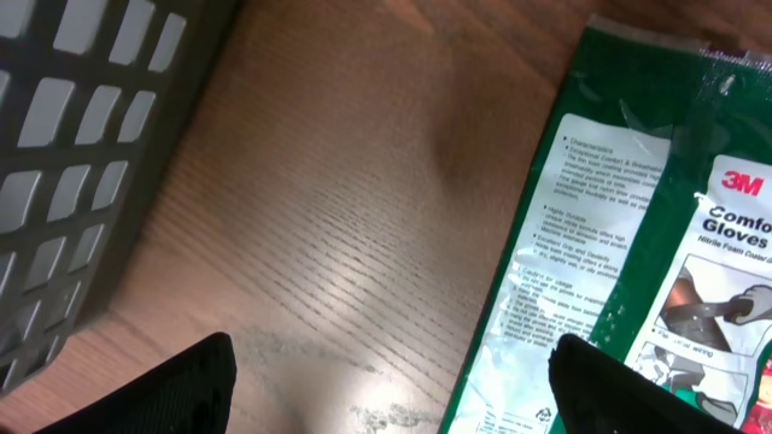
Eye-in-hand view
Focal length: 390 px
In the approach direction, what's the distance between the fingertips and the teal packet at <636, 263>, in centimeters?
Roughly 9 cm ahead of the tips.
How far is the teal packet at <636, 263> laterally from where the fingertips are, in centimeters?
12 cm right, roughly.
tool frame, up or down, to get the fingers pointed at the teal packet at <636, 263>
Move down.
